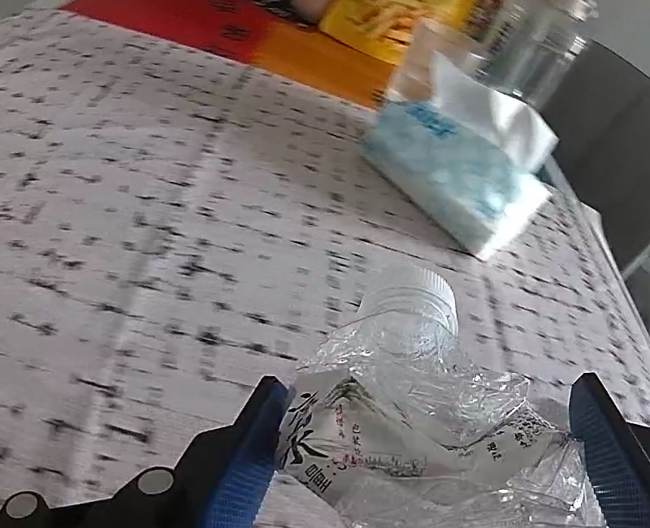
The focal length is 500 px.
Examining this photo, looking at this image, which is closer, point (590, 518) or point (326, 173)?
point (590, 518)

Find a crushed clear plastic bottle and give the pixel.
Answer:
(428,442)

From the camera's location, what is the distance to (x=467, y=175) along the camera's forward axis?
0.37 meters

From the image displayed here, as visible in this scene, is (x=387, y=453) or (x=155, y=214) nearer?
(x=387, y=453)

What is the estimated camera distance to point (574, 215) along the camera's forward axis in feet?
1.70

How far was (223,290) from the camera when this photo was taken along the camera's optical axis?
26.8cm

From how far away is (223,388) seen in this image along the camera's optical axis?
22.6 cm

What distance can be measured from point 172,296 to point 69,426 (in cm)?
9.0

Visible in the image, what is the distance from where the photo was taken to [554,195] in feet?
1.75

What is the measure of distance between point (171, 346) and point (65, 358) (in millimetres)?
53

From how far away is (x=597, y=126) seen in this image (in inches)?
32.67

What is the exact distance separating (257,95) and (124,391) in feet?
1.01

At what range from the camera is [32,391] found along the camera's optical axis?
0.616 feet

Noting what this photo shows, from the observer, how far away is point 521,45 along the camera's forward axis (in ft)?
1.80

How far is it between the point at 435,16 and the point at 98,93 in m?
0.44

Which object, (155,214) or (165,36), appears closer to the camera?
(155,214)

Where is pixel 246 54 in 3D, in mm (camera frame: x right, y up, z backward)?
(-89, 216, -489)

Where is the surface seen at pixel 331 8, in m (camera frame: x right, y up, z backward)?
(-0.003, 0.333, -0.597)
